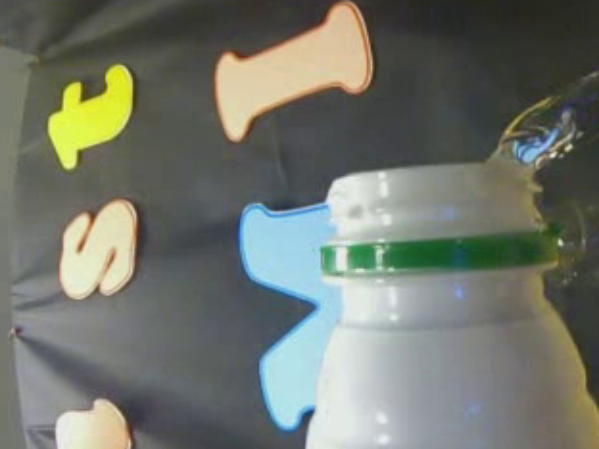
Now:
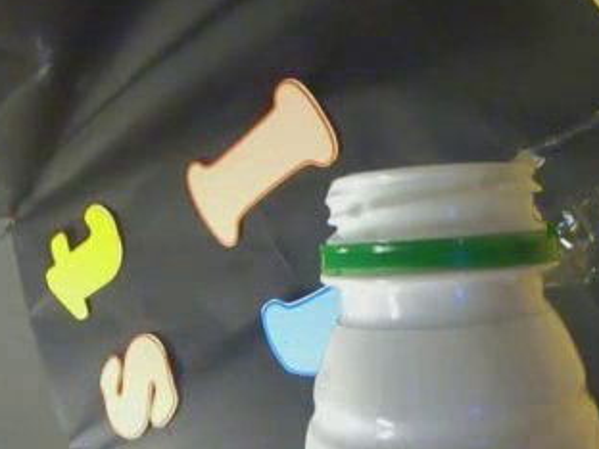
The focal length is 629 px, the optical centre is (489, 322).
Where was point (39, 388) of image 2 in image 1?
[2, 225]
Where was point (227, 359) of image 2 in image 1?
[194, 247]
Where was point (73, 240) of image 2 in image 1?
[87, 93]
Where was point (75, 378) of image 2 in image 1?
[40, 225]
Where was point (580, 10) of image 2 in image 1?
out of view
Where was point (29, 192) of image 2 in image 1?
[63, 37]
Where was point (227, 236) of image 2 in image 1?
[235, 131]
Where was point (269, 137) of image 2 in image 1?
[309, 49]
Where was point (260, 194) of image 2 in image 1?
[280, 100]
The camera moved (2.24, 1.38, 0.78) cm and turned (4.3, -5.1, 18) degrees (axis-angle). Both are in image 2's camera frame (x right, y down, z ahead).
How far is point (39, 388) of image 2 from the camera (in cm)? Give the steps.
Same point in image 1: (2, 225)
Lens distortion: too large to triangulate
Depth ≈ 107.7 cm
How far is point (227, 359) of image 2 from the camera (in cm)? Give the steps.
Same point in image 1: (194, 247)
Lens distortion: too large to triangulate
Depth ≈ 91.9 cm
